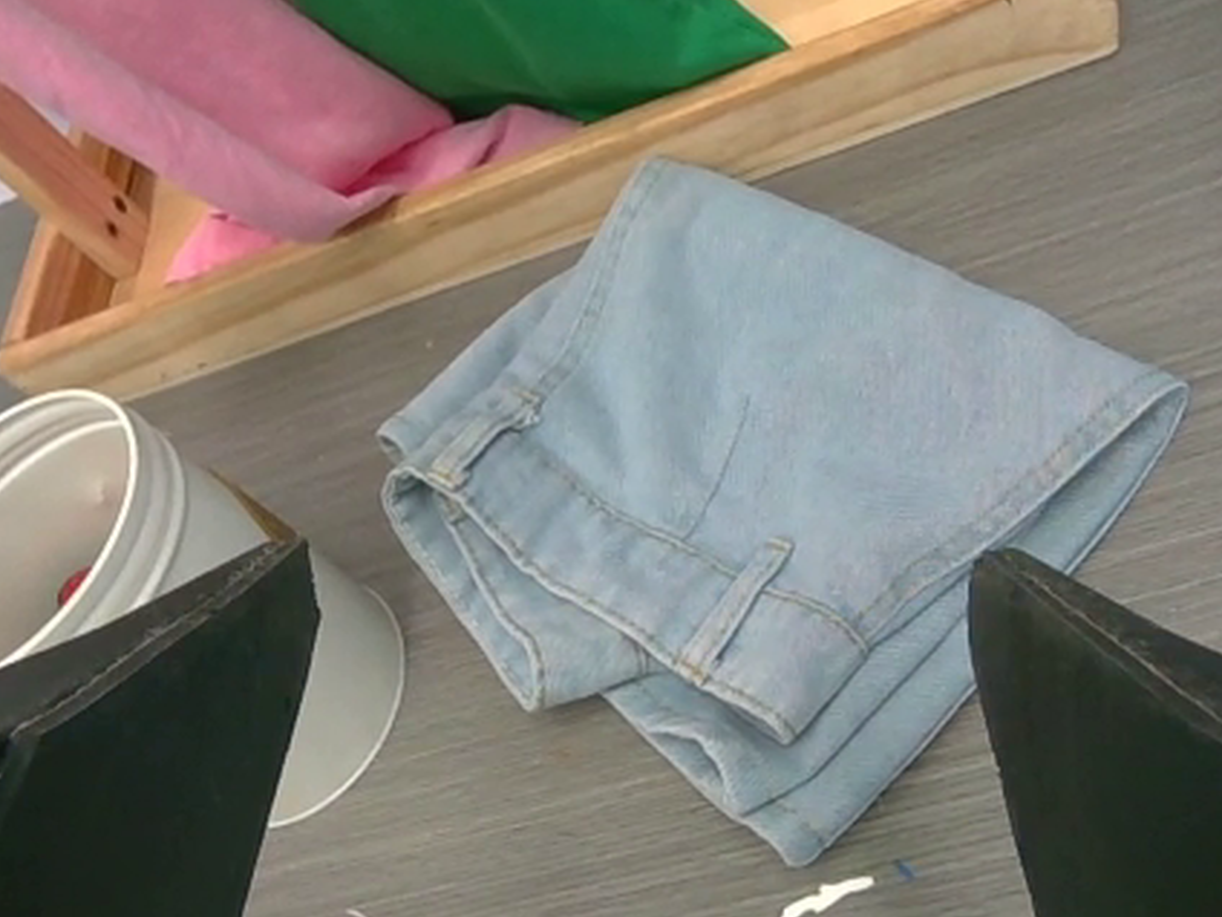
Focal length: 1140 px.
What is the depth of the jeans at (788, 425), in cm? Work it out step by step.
True size ~ 21.2 cm
Edges: (560, 702), (922, 264)
Size in the image = sqrt((922 - 560)**2 + (702 - 264)**2) = 568 px
Depth = focal length * true size / size in the image = 1140 * 21.2 / 568 = 42.5 cm
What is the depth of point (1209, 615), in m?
0.353
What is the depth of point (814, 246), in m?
0.455
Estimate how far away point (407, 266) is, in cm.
54.6
